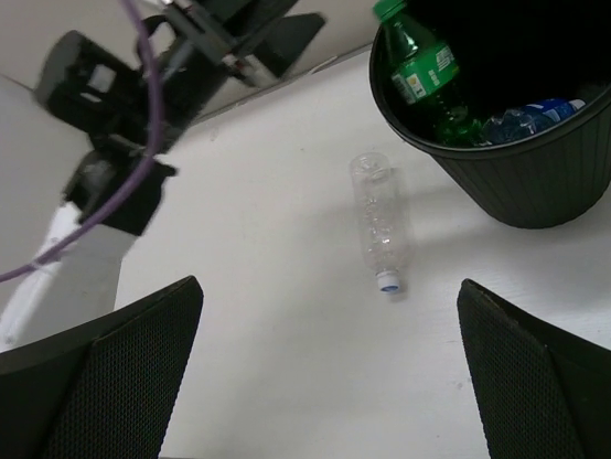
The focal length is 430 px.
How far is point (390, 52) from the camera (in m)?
0.43
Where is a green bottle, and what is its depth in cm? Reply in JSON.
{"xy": [424, 63], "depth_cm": 41.0}
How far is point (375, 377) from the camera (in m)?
0.61
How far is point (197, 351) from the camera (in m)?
0.79
